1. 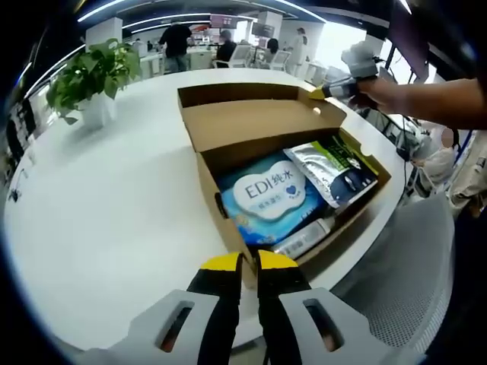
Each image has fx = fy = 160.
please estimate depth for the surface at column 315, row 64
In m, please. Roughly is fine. 3.39 metres.
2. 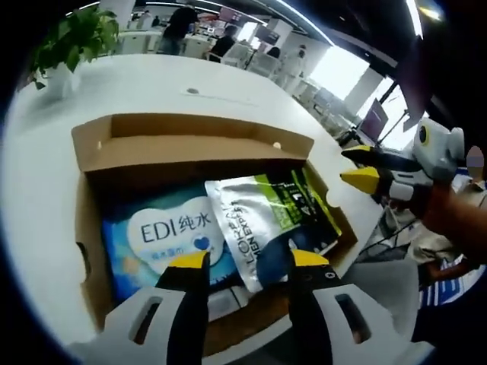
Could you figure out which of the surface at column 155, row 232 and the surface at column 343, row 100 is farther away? The surface at column 343, row 100.
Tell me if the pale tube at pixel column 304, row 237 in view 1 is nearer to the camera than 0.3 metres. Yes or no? Yes.
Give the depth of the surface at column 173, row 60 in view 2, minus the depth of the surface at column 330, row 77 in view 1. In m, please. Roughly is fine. -2.95 metres.
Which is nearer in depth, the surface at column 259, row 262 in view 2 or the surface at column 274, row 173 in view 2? The surface at column 259, row 262 in view 2.
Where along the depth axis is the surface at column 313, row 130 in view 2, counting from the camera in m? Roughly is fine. 0.67 metres.
